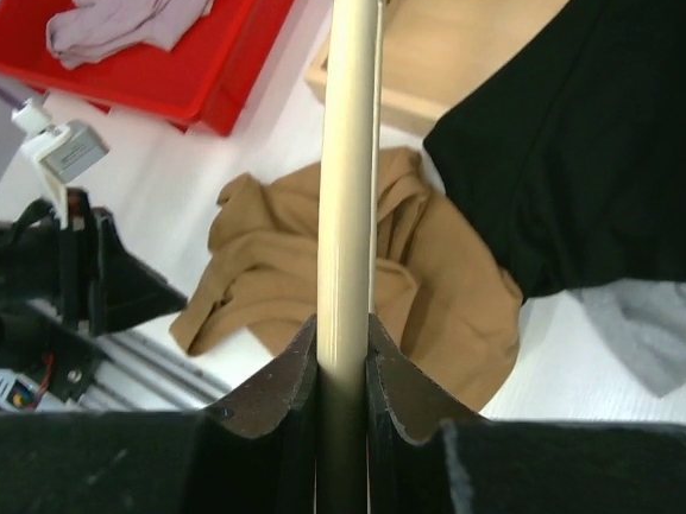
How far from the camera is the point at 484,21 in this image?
488mm

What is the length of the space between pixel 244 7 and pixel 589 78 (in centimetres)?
36.7

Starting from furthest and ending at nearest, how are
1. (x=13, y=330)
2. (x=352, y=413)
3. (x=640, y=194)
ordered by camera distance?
(x=13, y=330)
(x=640, y=194)
(x=352, y=413)

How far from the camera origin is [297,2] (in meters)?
0.589

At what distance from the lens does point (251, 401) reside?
0.078 metres

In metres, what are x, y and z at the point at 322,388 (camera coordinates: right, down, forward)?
(-0.004, 0.029, 0.103)

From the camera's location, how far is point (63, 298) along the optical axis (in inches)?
13.68

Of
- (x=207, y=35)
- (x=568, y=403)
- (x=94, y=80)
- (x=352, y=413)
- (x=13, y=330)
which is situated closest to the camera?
(x=352, y=413)

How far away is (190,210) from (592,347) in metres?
0.447

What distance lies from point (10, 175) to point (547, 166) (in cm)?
72.7

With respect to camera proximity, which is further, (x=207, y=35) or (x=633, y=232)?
(x=207, y=35)

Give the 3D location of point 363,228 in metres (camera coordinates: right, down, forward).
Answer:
(0.005, -0.007, 0.110)

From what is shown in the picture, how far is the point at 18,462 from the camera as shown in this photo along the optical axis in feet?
0.104

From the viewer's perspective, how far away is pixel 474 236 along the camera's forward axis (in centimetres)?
41.0

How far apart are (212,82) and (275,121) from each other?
85 mm

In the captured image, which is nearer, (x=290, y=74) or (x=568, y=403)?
(x=568, y=403)

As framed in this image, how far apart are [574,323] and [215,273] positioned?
333 millimetres

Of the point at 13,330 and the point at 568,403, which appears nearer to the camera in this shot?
the point at 568,403

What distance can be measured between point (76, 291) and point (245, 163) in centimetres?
25.6

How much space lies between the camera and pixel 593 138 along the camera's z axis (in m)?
0.347

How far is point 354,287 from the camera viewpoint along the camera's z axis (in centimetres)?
10.7

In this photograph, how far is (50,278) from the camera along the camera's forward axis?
345 millimetres

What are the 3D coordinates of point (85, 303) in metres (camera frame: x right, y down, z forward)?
(-0.198, 0.036, 0.360)
